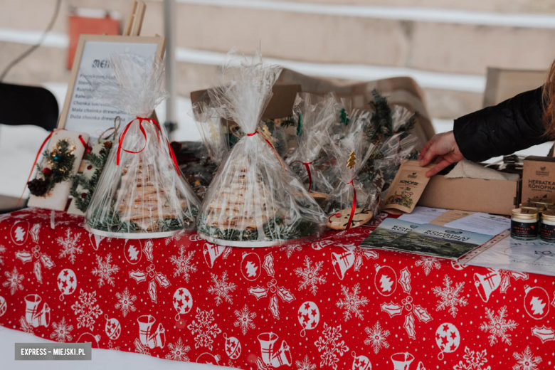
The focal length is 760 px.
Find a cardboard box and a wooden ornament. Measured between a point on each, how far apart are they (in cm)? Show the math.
Cardboard box: at (275, 104), depth ≈ 209.8 cm
Wooden ornament: at (65, 186), depth ≈ 186.1 cm
Difference across the image ≈ 56.3 cm
Depth difference = 209.8 - 186.1 = 23.7 cm
Straight-line distance = sqrt(difference across the image^2 + depth difference^2) = sqrt(56.3^2 + 23.7^2) = 61.1 cm
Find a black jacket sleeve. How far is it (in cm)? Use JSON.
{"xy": [501, 127], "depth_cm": 181.1}
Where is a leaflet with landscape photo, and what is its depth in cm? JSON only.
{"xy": [439, 241], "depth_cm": 162.0}
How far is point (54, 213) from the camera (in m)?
1.841
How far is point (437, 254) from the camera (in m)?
1.541
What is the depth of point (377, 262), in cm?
155.6
